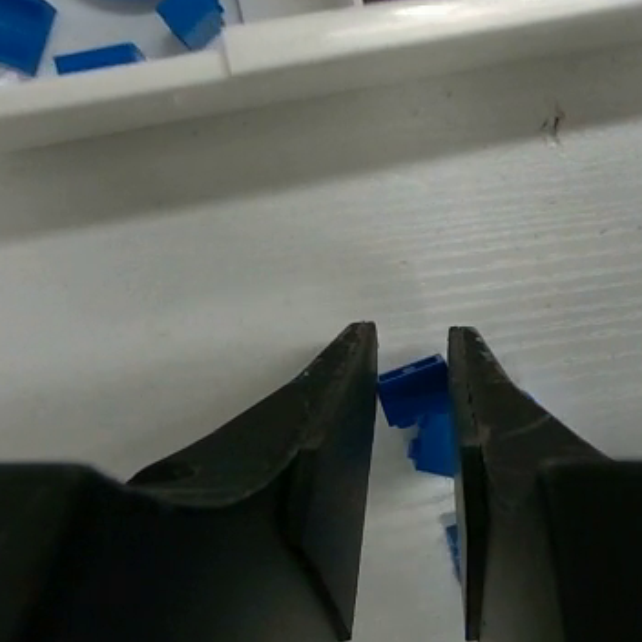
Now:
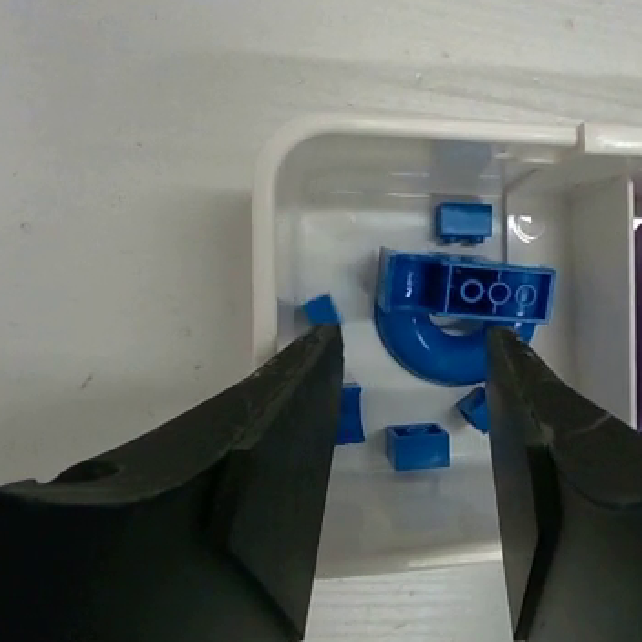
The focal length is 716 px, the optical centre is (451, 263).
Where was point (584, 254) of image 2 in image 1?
out of view
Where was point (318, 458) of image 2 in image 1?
on the gripper
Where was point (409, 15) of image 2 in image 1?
out of view
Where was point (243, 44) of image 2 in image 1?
out of view
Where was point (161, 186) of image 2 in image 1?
out of view
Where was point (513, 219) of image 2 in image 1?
out of view
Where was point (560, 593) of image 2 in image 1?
on the gripper
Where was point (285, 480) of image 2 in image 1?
on the gripper
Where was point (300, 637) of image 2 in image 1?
on the gripper
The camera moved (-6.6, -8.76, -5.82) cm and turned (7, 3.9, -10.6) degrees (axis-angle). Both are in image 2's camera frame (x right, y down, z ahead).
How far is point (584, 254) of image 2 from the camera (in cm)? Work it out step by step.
Same point in image 1: out of view, so can't triangulate
Estimated depth ≈ 21.5 cm
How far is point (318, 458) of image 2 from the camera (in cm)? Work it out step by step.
Same point in image 1: it moves with the camera, so can't triangulate
Estimated depth ≈ 12.5 cm
